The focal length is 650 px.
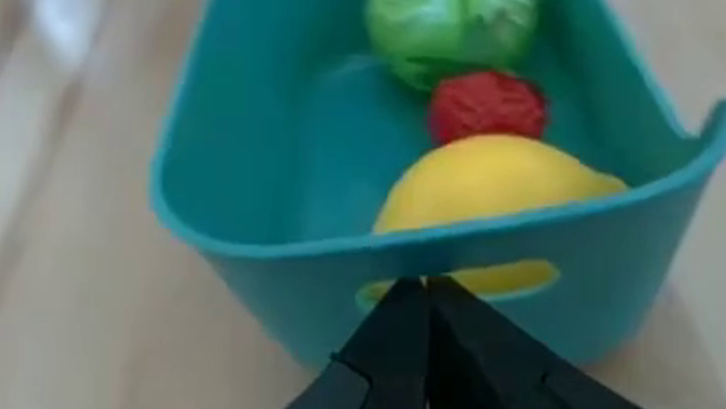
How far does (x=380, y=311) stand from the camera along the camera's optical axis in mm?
88

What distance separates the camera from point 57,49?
30.4 centimetres

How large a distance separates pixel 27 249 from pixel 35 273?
0.013 m

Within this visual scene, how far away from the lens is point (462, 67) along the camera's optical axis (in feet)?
0.636

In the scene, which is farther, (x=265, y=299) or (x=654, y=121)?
(x=654, y=121)

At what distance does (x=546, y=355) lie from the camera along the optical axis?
0.075m

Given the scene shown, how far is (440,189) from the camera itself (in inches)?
5.28

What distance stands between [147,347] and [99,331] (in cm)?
1.8

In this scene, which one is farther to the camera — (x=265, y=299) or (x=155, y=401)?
(x=155, y=401)

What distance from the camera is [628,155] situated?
160mm

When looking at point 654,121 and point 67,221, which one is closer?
point 654,121

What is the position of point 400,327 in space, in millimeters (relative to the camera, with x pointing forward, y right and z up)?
(82, 5, -15)

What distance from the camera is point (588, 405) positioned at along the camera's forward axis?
2.49 inches

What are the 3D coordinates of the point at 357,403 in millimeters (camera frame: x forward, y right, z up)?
(63, -1, -19)

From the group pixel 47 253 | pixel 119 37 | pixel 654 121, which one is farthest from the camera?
pixel 119 37

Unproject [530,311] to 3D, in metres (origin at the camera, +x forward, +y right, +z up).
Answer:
(0.118, 0.030, -0.019)

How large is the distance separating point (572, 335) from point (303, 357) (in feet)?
0.183

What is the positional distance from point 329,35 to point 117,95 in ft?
0.324

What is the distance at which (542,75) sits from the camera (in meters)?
0.209

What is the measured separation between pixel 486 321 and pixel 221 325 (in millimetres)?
109

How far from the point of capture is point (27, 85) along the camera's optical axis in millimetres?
288

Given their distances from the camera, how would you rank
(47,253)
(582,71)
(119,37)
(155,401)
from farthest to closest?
(119,37) → (47,253) → (582,71) → (155,401)

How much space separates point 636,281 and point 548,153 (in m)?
0.032
